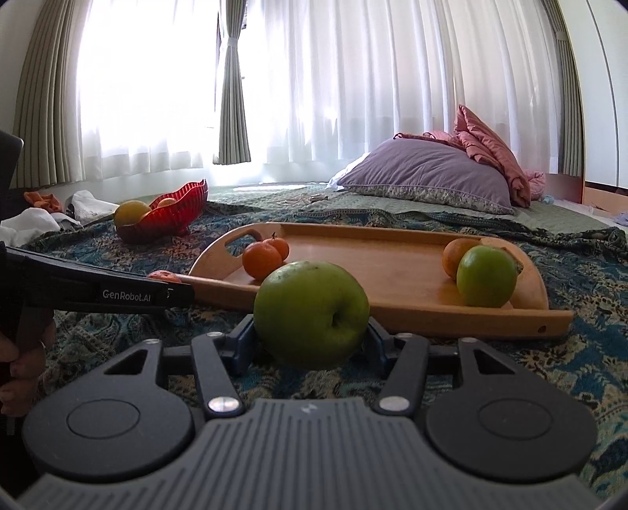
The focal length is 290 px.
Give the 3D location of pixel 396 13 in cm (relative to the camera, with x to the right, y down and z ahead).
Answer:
(53.4, -147.0, 131.8)

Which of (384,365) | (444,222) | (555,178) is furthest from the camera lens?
(555,178)

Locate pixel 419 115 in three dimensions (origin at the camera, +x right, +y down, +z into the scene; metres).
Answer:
(0.637, -0.779, 1.497)

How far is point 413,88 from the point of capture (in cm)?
144.9

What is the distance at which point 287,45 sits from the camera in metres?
1.580

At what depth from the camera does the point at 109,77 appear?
36.58 inches

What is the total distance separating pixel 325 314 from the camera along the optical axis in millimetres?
110

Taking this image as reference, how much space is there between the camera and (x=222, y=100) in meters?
1.615

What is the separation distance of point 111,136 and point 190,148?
56.9cm

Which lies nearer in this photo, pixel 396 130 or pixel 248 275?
pixel 248 275

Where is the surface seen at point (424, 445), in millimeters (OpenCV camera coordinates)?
(21, 36, 42)

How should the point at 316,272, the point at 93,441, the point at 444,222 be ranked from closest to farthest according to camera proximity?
the point at 93,441
the point at 316,272
the point at 444,222

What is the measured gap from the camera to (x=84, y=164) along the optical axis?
2.974 feet

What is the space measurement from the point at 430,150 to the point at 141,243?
1.005m

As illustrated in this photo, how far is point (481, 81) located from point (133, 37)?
1947 mm

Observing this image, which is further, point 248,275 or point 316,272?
point 248,275

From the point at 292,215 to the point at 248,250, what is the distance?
1.189 feet

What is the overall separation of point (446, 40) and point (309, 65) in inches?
34.65

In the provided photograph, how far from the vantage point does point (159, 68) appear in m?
1.225

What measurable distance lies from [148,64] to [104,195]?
74.3 centimetres

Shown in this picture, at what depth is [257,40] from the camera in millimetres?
1604

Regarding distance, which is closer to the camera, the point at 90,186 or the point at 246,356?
the point at 246,356

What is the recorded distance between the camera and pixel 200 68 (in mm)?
1547
